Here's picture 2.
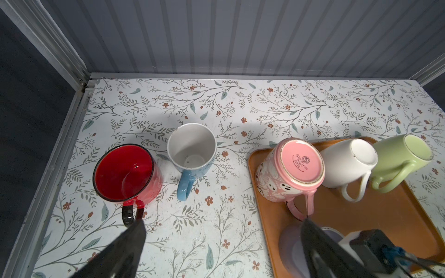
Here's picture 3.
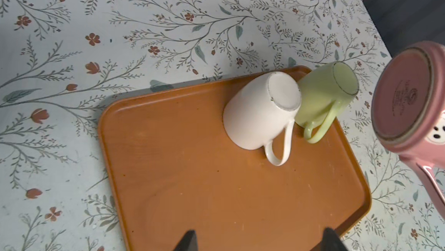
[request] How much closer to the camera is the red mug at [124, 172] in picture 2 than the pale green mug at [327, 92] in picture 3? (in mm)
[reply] 76 mm
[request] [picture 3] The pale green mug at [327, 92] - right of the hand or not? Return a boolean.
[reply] True
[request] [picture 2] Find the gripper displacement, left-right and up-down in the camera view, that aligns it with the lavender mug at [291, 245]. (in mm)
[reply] 118 mm to the right, then 184 mm down
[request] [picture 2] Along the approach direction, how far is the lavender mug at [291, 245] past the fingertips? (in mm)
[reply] 97 mm
